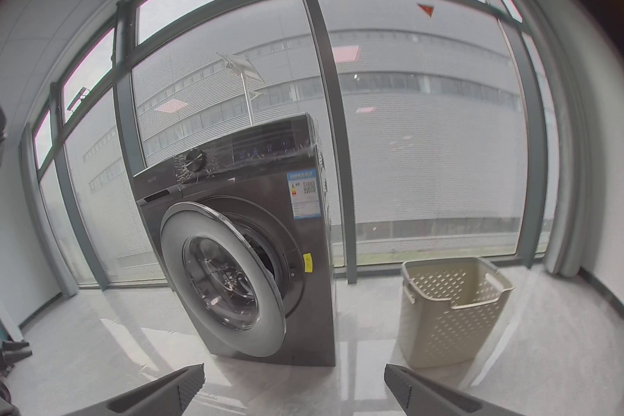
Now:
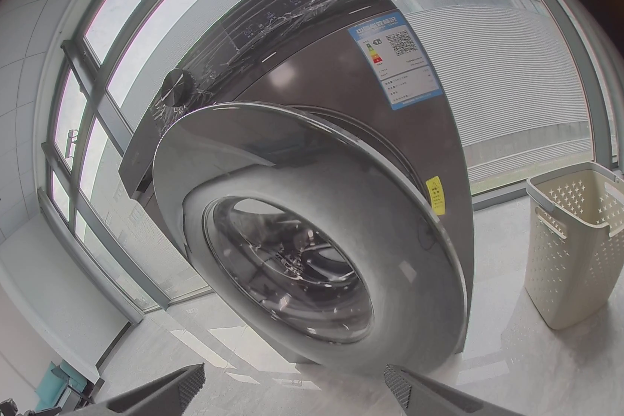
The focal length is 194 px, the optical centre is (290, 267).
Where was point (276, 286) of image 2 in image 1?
[215, 290]
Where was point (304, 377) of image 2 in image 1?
[219, 366]
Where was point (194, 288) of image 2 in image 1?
[134, 277]
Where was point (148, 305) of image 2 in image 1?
[85, 280]
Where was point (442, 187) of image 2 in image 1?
[312, 260]
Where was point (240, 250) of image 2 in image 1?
[199, 260]
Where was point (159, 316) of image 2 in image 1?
[93, 296]
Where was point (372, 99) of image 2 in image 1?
[286, 211]
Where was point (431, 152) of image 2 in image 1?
[308, 241]
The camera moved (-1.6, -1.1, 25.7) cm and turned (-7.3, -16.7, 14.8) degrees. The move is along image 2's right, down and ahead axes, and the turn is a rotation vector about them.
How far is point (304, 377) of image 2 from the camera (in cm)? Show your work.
Same point in image 1: (219, 366)
Lens distortion: too large to triangulate
Depth: about 64.0 cm
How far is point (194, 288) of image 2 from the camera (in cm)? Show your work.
Same point in image 1: (134, 277)
Lens distortion: too large to triangulate
Depth: about 195.7 cm
